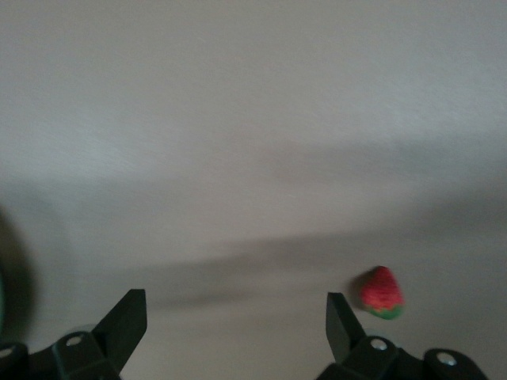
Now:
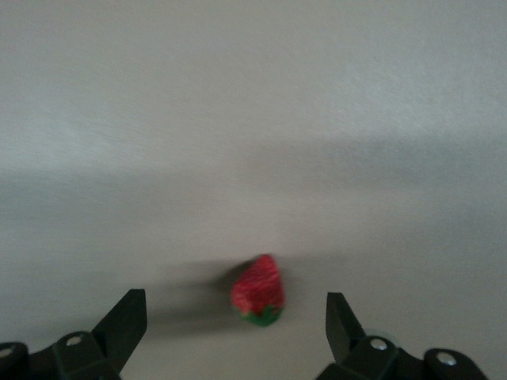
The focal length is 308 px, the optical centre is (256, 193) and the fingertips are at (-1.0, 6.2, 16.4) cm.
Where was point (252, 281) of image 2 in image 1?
[379, 285]
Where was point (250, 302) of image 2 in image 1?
[383, 301]
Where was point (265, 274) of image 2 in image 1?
[388, 280]
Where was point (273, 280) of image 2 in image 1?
[396, 285]
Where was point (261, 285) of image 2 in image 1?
[388, 289]
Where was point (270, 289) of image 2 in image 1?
[394, 292]
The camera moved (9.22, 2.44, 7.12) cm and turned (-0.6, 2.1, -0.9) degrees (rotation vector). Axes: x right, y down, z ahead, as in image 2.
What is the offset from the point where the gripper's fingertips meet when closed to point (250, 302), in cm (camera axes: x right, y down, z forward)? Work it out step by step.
Same point in image 1: (383, 301)
Lens distortion: small
Corrected for the turn = (383, 301) rotated by (0.6, -2.1, 0.9) degrees = (368, 298)
Parallax in x = 368 - 250 = 118 px
Pixels from centre = 368 - 256 = 112 px
Depth = (focal length * move right - pixels from centre * move ahead) / parallax = (308 * 9.22 - 112 * 7.12) / 118 = (2839.76 - 797.44) / 118 = 2042.32 / 118 = 17.3 cm
Right of the camera = (x - centre x) * depth / focal length = (250 - 256) * 17.3 / 308 = -0.3 cm
Down from the camera = (y - centre y) * depth / focal length = (302 - 193) * 17.3 / 308 = 6.1 cm
From the fingertips = (right, down, depth) - fingertips = (-0.3, 6.1, 17.3) - (-1.0, 6.2, 16.4) = (0.7, -0.1, 0.9) cm
Between the fingers? maybe
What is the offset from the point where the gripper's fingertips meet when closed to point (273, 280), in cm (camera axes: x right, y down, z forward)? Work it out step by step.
Same point in image 1: (396, 285)
Lens distortion: small
Corrected for the turn = (396, 285) rotated by (0.6, -2.1, 0.9) degrees = (381, 282)
Parallax in x = 381 - 273 = 108 px
Pixels from centre = 381 - 256 = 125 px
Depth = (focal length * move right - pixels from centre * move ahead) / parallax = (308 * 9.22 - 125 * 7.12) / 108 = (2839.76 - 890) / 108 = 1949.76 / 108 = 18.1 cm
Right of the camera = (x - centre x) * depth / focal length = (273 - 256) * 18.1 / 308 = 1.0 cm
Down from the camera = (y - centre y) * depth / focal length = (280 - 193) * 18.1 / 308 = 5.1 cm
From the fingertips = (right, down, depth) - fingertips = (1.0, 5.1, 18.1) - (-1.0, 6.2, 16.4) = (2.0, -1.1, 1.7) cm
Between the fingers? no
